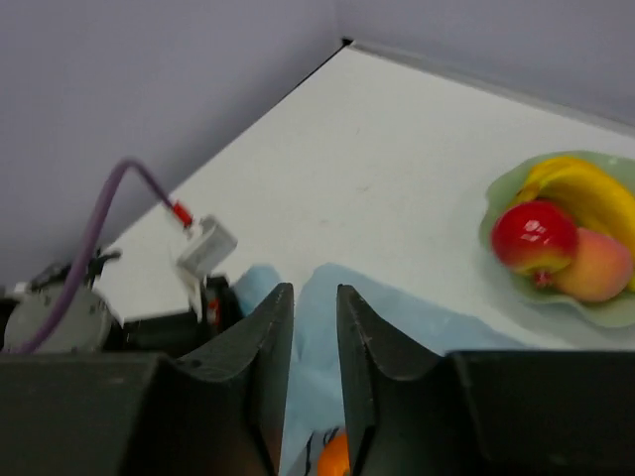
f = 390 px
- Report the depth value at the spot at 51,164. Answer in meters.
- 0.575 meters
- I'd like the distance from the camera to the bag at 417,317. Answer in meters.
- 0.456 meters
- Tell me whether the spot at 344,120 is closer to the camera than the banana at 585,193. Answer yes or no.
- no
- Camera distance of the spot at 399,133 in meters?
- 0.636 meters
